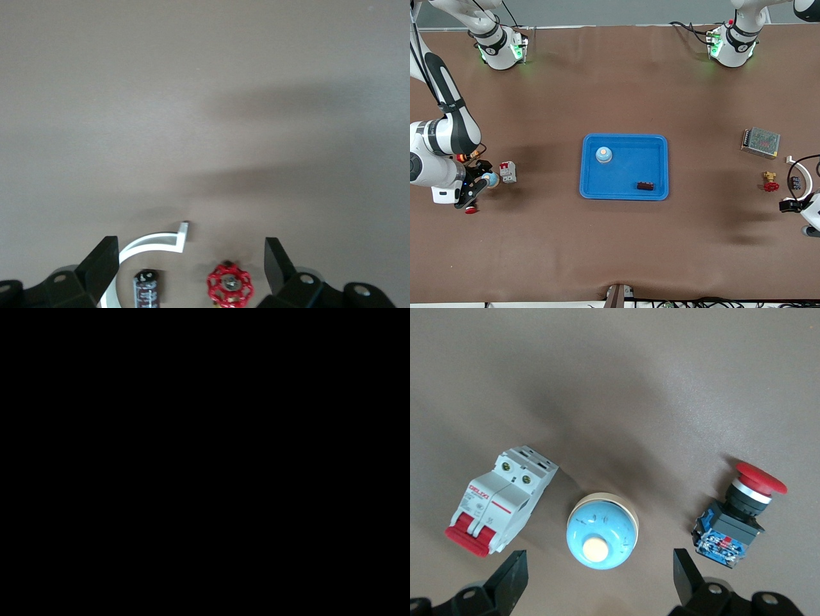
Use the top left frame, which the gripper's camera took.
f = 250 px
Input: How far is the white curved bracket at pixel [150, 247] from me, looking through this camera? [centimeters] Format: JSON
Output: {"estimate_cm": 27.8}
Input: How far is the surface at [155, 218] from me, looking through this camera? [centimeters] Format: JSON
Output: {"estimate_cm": 30.0}
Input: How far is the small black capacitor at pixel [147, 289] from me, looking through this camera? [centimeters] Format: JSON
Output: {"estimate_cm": 28.6}
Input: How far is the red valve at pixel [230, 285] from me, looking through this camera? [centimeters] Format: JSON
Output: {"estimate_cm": 26.8}
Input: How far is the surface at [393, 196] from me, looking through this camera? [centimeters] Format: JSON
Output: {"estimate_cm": 26.5}
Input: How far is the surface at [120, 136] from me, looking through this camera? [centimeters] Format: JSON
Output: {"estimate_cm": 28.8}
